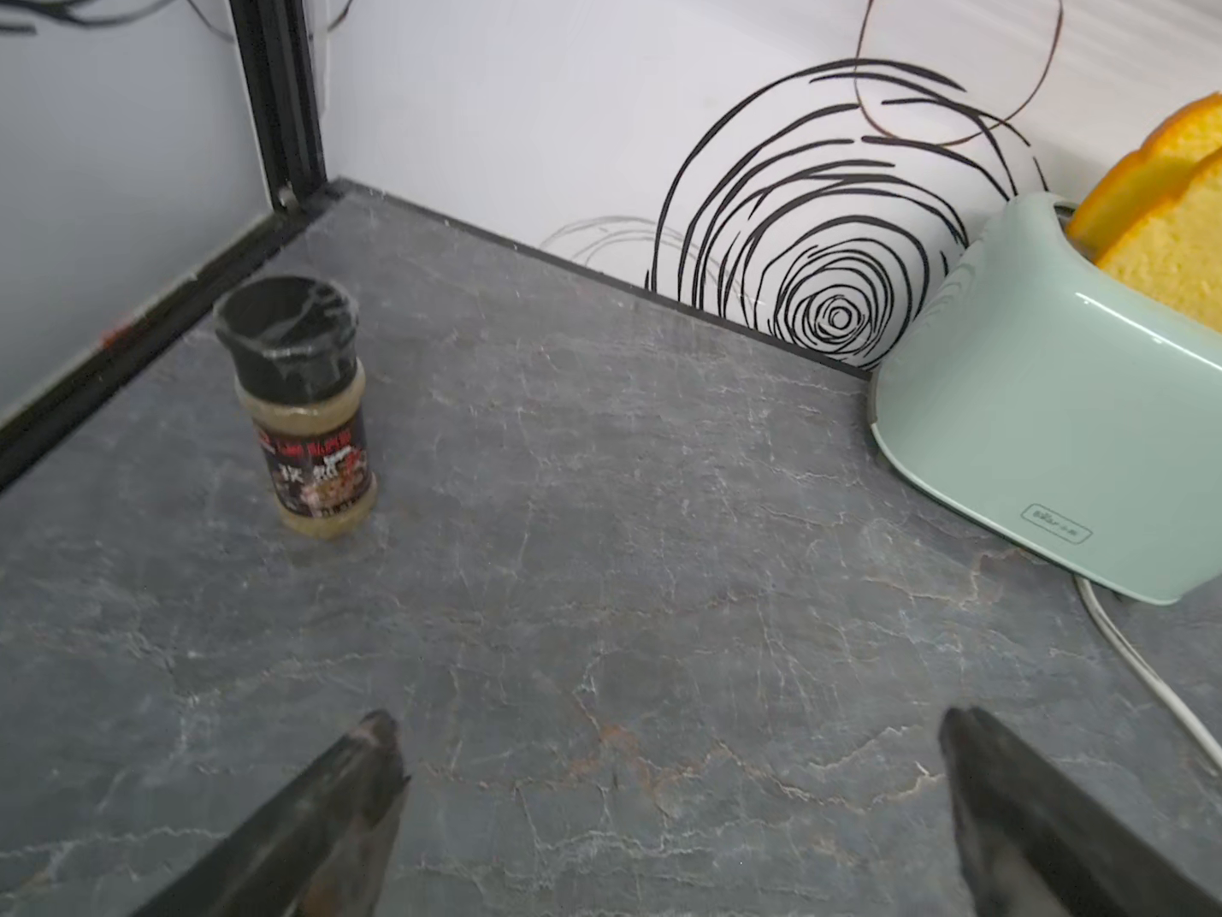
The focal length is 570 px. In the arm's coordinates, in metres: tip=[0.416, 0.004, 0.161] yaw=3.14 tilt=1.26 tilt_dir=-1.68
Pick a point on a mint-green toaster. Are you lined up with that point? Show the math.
Mint-green toaster: at (1100, 423)
Going straight down, the gripper lands at: (527, 874)
Error right in the picture ≈ 0.236 m
Error up in the picture ≈ 0.162 m
Picture right, in the arm's axes = (cos(yaw), sin(yaw)) = (cos(3.14), sin(3.14)) = (-1.000, 0.002)
Picture up, in the arm's axes = (-sin(yaw), cos(yaw)) = (-0.002, -1.000)
Move = error right * picture right + error up * picture up = 0.236 * (-1.000, 0.002) + 0.162 * (-0.002, -1.000) = (-0.236, -0.162) m
New position = tip + move = (0.416, 0.004) + (-0.236, -0.162) = (0.180, -0.158) m
Distance to move = sqrt((-0.236)^2 + (-0.162)^2) = 0.286 m
Lined up (within 0.02 m)? 0.286 >= 0.02, so no
